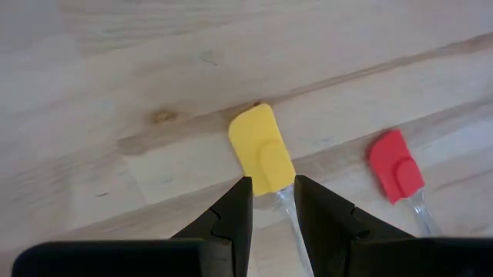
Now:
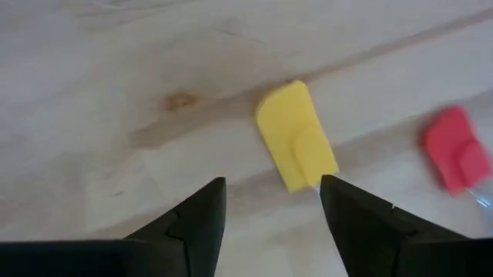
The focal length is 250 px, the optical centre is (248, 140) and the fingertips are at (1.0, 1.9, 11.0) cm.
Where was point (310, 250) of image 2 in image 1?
[273, 252]
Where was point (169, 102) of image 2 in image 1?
[153, 116]
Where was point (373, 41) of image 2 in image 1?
[329, 72]
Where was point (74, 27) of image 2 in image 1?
[75, 50]
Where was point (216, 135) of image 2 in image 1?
[193, 146]
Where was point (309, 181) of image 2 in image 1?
[272, 188]
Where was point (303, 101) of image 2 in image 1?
[268, 120]
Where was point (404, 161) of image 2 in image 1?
[352, 172]
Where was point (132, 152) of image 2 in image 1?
[117, 158]
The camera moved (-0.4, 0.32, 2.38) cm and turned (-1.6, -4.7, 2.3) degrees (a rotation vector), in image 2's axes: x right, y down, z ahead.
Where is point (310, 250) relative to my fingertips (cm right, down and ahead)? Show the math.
Same point in image 1: (273, 252)
Lens distortion: small, but the point shifts too little to triangulate reliably
Depth ≈ 17.7 cm
Right of the camera = (x - centre x) * depth / focal length = (310 - 248) * 17.7 / 250 = 4.4 cm
Down from the camera = (y - centre y) * depth / focal length = (250 - 140) * 17.7 / 250 = 7.8 cm
From the fingertips = (right, down, depth) - fingertips = (4.4, 7.8, 17.7) - (1.0, 1.9, 11.0) = (3.4, 5.9, 6.7) cm
If I closed now, would that point be between the fingertips? no
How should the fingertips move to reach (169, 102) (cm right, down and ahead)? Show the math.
Same point in image 1: (153, 116)
Lens distortion: small
Corrected for the turn = (153, 116) rotated by (1.6, 4.7, -2.3) degrees = (175, 113)
Shift in y = 113 - 102 = 11 px
Pixels from centre = 113 - 140 = -27 px
Depth = (focal length * move down - pixels from centre * move ahead) / shift = (250 * 0.32 - (-27) * 2.38) / 11 = (80 - (-64.26)) / 11 = 144.26 / 11 = 13.1 cm
Right of the camera = (x - centre x) * depth / focal length = (169 - 248) * 13.1 / 250 = -4.1 cm
Down from the camera = (y - centre y) * depth / focal length = (102 - 140) * 13.1 / 250 = -2.0 cm
From the fingertips = (right, down, depth) - fingertips = (-4.1, -2.0, 13.1) - (1.0, 1.9, 11.0) = (-5.1, -3.9, 2.1) cm
If I closed now, would that point be between the fingertips? no
